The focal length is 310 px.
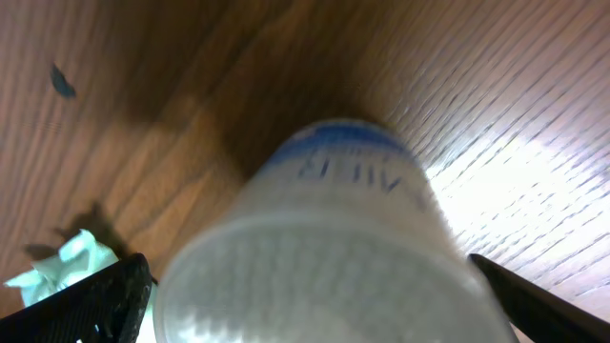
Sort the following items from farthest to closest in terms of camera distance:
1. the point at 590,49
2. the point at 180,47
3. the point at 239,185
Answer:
the point at 239,185, the point at 180,47, the point at 590,49

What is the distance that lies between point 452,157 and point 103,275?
0.417ft

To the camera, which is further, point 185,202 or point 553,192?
point 185,202

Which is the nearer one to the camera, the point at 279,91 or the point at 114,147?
the point at 279,91

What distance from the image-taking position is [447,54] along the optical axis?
0.369 feet

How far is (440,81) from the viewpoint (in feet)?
0.382

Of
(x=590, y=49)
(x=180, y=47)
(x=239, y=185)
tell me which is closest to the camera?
(x=590, y=49)

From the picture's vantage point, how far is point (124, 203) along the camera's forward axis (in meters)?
0.171

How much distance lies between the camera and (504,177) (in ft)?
0.410

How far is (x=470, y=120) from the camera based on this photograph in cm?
12.0

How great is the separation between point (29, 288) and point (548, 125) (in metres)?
0.283

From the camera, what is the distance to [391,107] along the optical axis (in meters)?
0.123

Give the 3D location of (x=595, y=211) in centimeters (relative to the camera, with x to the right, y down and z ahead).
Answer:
(11.8, 1.6, 12.3)

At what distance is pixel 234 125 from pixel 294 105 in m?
0.030

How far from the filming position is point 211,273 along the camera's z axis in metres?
0.059

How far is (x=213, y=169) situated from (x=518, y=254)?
5.75 inches

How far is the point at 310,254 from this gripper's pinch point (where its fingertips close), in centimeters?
4.5

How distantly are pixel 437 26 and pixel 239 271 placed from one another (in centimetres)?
10.6

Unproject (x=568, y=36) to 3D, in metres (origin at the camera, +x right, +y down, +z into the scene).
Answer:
(0.090, -0.045, 0.104)

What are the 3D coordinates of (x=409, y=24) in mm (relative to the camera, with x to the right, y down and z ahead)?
(39, -53, 111)

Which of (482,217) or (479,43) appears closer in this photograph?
(479,43)

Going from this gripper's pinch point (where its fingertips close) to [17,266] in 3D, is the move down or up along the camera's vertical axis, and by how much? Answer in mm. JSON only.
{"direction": "down", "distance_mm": 31}

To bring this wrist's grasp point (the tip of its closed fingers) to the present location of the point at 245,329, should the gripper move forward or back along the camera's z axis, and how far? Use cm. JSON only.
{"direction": "back", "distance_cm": 3.6}

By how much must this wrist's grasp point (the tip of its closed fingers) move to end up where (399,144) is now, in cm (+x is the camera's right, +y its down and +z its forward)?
(4.1, -4.6, 3.3)

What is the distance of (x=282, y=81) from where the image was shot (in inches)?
5.04

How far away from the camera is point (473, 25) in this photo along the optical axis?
108 millimetres

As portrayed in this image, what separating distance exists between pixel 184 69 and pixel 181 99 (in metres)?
0.014
